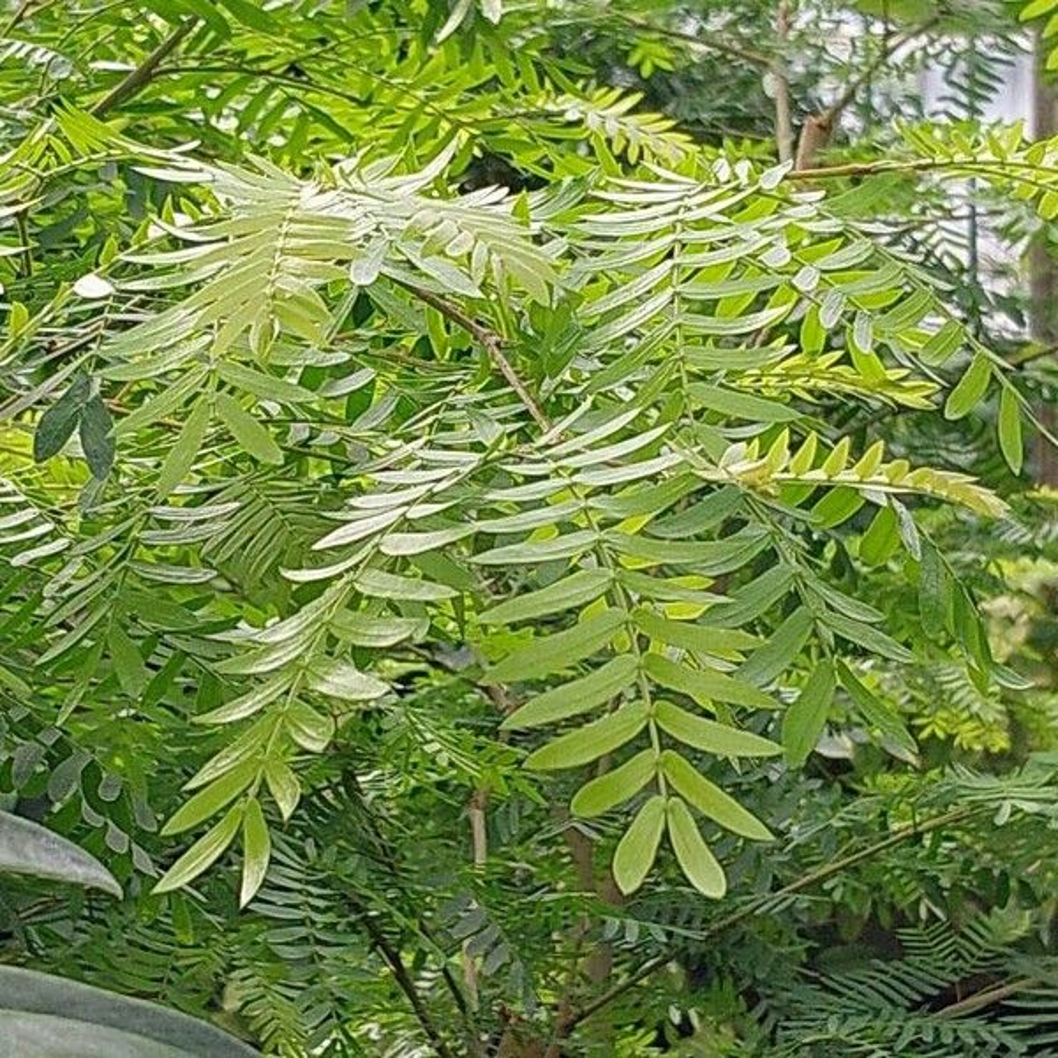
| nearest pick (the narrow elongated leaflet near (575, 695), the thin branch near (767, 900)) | the narrow elongated leaflet |
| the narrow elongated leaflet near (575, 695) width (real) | 0.9cm |
